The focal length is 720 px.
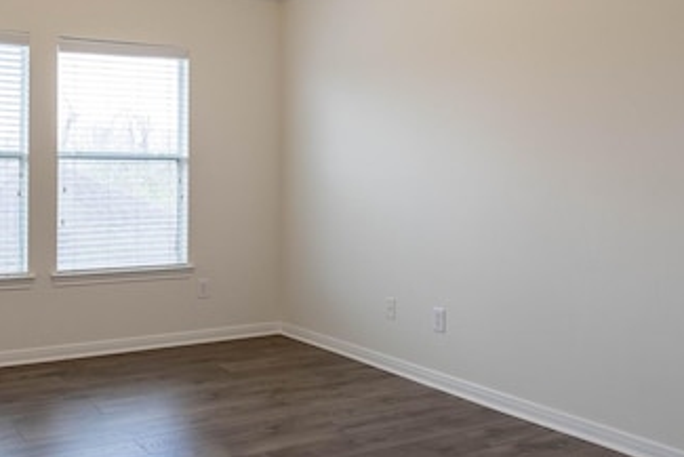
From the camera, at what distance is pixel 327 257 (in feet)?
16.8

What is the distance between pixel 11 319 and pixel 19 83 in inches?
59.7

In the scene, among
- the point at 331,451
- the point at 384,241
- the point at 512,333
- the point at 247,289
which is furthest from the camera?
the point at 247,289

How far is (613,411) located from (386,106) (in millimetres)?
2118

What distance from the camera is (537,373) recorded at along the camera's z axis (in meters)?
3.79

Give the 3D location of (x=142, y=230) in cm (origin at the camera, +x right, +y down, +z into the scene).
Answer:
(-142, 1, 497)

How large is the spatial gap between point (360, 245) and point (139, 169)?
1.63 m

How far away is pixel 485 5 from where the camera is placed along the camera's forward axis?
3884 mm

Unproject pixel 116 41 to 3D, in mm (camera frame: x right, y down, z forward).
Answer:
(-1553, -1291, 4699)

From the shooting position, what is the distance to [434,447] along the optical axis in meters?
3.38

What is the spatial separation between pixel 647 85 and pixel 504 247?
1083mm

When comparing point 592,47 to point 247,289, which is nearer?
point 592,47

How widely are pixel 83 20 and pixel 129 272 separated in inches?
69.1

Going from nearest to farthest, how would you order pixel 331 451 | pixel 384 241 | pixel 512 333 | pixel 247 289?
pixel 331 451
pixel 512 333
pixel 384 241
pixel 247 289

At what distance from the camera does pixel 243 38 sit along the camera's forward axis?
17.3ft

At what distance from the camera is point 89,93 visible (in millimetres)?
4637

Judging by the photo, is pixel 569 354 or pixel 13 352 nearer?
pixel 569 354

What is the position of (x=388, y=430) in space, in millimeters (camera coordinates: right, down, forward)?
(201, 944, 3569)

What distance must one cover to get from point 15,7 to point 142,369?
2.44m

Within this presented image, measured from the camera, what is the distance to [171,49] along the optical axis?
16.2ft

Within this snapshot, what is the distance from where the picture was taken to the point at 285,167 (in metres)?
5.48

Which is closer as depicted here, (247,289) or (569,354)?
(569,354)

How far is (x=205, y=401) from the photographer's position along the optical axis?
3.87m
